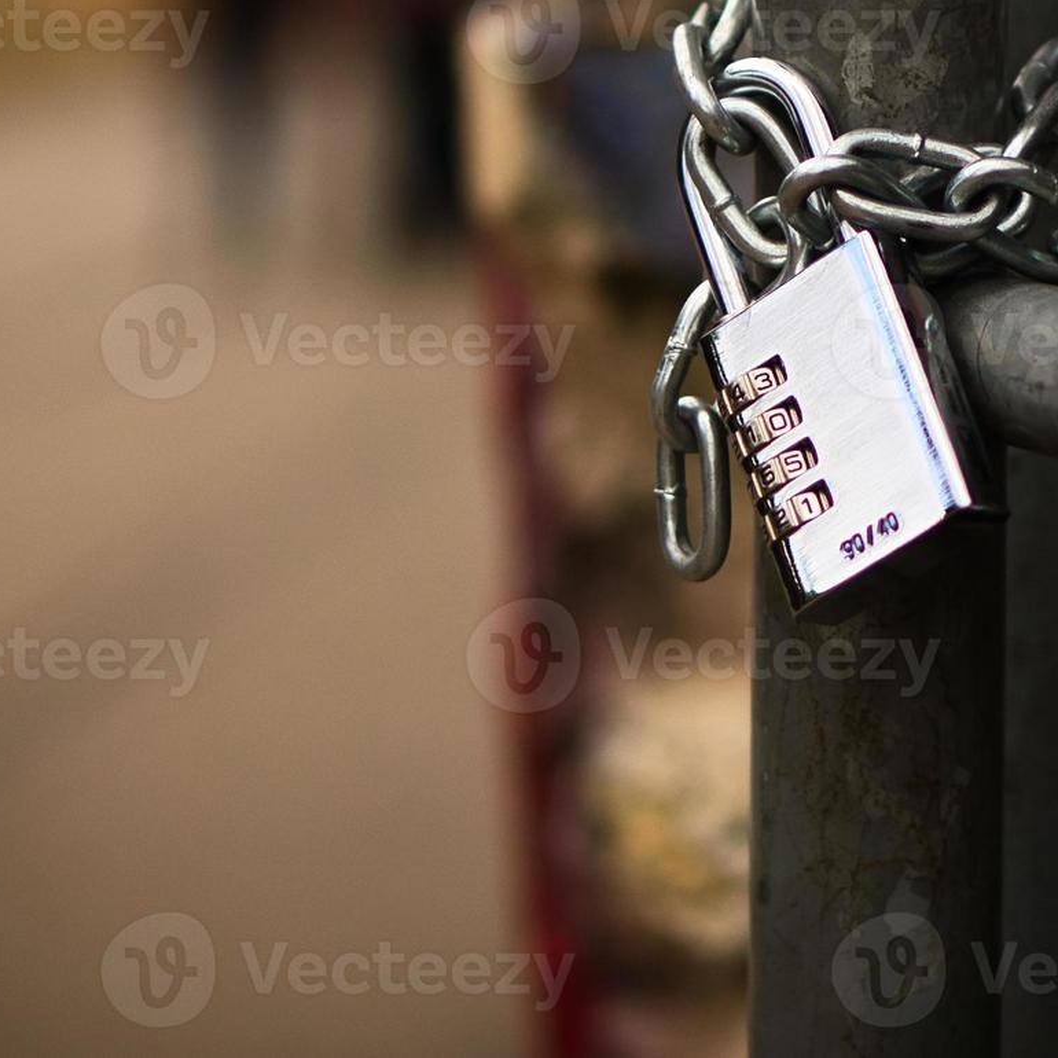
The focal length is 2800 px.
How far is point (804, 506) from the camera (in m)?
0.435
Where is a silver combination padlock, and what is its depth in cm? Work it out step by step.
Pixel: (838, 390)
Edges: (756, 59), (877, 565)
Span in the image = sqrt((877 - 756)^2 + (565 - 59)^2) = 520 px
Real span ≈ 8.0 cm
Depth = focal length * real span / span in the image = 2800 * 8.0 / 520 = 43.1 cm
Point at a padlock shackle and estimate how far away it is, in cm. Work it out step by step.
Pixel: (804, 147)
Edges: (715, 298), (788, 65)
Span in the image = sqrt((788 - 715)^2 + (298 - 65)^2) = 244 px
Real span ≈ 3.9 cm
Depth = focal length * real span / span in the image = 2800 * 3.9 / 244 = 44.8 cm
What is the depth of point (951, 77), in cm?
45.1
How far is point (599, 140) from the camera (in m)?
0.781
